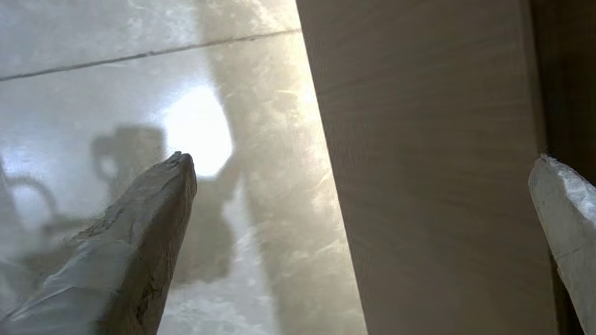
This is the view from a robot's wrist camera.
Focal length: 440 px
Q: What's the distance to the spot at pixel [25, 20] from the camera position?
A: 56 cm
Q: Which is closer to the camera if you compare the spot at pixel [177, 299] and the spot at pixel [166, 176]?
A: the spot at pixel [166, 176]
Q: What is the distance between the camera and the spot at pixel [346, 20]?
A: 30 cm
